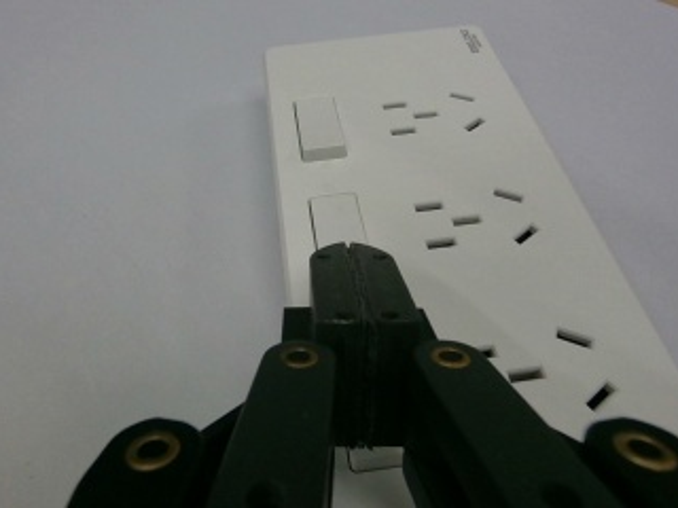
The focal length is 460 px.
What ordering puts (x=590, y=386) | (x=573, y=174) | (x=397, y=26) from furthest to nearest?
(x=397, y=26) → (x=573, y=174) → (x=590, y=386)

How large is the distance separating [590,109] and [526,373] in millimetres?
134

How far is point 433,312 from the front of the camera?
0.370 feet

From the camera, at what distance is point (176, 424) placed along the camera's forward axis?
0.197 feet

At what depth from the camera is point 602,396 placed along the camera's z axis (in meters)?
0.105

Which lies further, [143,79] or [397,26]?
[397,26]

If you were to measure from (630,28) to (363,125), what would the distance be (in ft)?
0.524

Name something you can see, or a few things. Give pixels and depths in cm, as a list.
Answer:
- strip (498, 242): 12.4 cm

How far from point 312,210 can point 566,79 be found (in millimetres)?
141

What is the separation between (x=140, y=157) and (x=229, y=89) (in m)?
0.051

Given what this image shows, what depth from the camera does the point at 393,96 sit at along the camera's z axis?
0.157 meters

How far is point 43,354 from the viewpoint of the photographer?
0.131 m

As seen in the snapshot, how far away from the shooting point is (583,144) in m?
0.180

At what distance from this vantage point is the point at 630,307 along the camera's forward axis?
114 millimetres

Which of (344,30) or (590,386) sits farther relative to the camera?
(344,30)

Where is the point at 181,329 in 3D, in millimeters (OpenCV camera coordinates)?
(-48, 23, 136)

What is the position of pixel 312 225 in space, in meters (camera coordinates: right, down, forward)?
(-0.008, -0.008, 0.128)

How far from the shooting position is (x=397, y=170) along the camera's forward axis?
0.455 feet
